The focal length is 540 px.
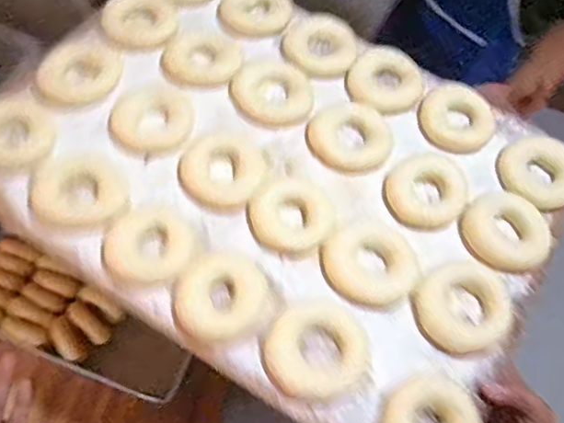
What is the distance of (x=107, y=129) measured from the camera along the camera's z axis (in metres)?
0.569

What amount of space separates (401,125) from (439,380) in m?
0.271

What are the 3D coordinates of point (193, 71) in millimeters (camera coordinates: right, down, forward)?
(-101, -162, 619)

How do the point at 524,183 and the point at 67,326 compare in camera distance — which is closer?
the point at 524,183

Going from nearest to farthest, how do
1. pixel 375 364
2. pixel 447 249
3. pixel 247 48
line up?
pixel 375 364 → pixel 447 249 → pixel 247 48

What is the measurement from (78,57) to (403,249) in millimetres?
414

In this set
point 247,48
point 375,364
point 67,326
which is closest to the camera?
point 375,364

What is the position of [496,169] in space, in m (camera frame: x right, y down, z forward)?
(0.235, -0.046, 0.587)

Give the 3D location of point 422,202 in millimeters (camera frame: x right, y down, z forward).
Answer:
(146, -9, 556)

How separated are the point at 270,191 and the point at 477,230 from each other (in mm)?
213

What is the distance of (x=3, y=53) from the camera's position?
1.090m

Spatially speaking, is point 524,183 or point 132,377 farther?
point 132,377

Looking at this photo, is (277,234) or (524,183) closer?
(277,234)

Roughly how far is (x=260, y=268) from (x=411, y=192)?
0.177 metres

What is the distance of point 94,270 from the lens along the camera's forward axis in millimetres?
498

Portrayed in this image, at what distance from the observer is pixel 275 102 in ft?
1.975

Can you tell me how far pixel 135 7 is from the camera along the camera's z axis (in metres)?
0.643

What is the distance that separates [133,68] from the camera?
59.6 centimetres

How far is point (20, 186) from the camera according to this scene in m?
0.531

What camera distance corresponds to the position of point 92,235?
505mm

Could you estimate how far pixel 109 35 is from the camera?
62.8 cm

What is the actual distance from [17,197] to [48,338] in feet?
1.114

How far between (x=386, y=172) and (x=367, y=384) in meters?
0.218
